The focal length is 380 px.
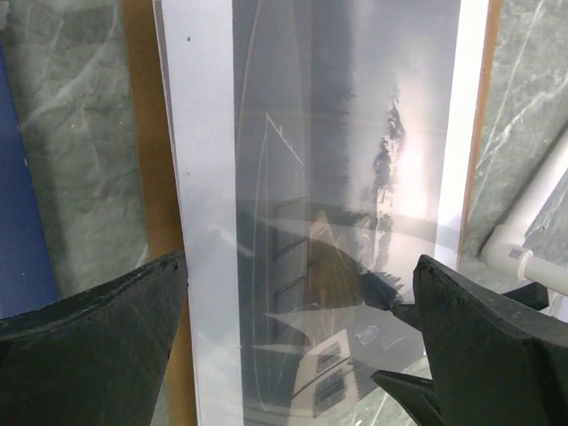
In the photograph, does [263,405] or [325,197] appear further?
[263,405]

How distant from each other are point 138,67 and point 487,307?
6.83 inches

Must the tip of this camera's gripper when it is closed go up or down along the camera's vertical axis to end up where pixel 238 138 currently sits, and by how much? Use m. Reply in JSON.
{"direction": "up", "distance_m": 0.059}

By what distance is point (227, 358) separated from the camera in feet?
0.827

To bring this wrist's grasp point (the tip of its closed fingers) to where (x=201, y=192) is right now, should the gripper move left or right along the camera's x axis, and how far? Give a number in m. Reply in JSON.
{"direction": "left", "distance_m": 0.051}

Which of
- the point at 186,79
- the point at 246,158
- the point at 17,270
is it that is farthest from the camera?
the point at 246,158

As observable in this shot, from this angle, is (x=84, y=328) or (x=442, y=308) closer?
(x=84, y=328)

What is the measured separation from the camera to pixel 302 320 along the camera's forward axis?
27.9 cm

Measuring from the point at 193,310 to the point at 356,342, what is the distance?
159mm

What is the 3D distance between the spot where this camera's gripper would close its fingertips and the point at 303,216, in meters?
0.106

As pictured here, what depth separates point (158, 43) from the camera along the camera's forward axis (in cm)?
18.3

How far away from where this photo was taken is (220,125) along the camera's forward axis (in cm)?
20.8

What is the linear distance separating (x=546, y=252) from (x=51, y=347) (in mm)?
633

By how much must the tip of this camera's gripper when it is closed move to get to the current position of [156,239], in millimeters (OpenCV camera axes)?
(-73, -5, 59)

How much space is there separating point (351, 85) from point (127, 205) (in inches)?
6.03

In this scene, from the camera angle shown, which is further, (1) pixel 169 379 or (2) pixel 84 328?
(1) pixel 169 379

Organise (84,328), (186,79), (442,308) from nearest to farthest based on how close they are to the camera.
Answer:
1. (84,328)
2. (442,308)
3. (186,79)

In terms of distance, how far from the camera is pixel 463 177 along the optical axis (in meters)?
0.351

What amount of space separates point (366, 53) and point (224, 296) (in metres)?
0.180

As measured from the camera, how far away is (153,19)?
179 mm

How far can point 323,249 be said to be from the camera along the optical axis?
27.2 cm

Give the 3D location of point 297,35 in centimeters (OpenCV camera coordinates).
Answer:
(0.8, -10.0, 21.7)

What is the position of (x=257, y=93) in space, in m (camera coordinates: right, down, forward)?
(-0.014, -0.066, 0.214)

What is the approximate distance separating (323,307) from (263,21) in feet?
0.646

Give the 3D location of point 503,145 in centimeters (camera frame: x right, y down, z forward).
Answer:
(23.1, -7.1, 38.3)

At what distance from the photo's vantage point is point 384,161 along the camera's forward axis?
284mm

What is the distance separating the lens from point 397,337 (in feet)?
1.179
